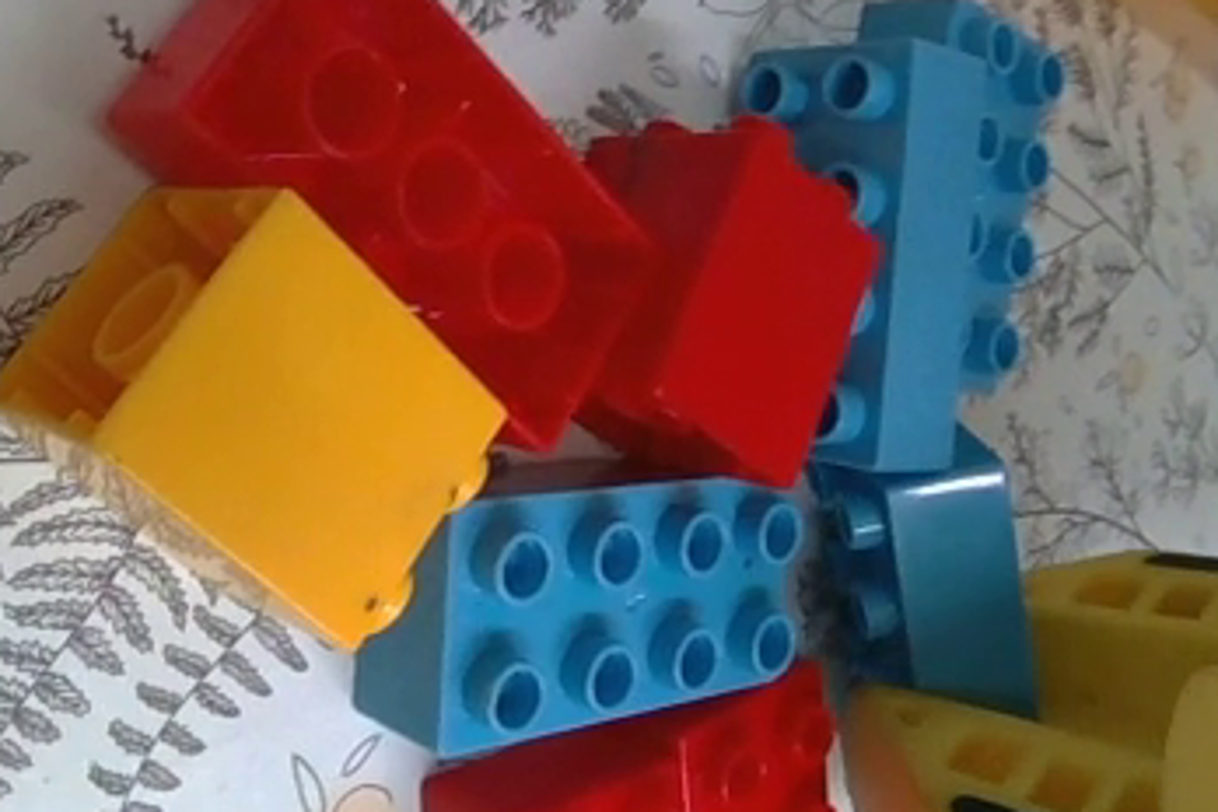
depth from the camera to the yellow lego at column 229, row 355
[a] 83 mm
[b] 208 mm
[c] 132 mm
c
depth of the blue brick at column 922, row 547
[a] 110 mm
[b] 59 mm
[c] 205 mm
c
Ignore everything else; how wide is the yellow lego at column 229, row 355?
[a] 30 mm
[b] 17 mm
a
